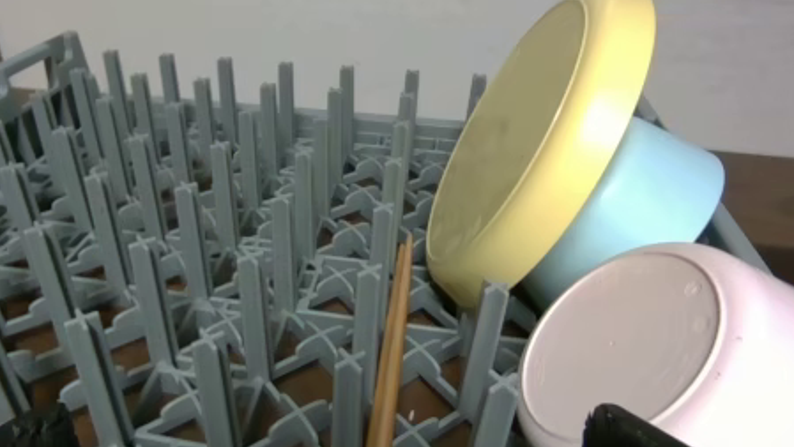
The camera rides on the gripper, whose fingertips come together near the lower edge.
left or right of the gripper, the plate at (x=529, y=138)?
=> Right.
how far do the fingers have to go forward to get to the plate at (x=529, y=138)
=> 17.6 centimetres.
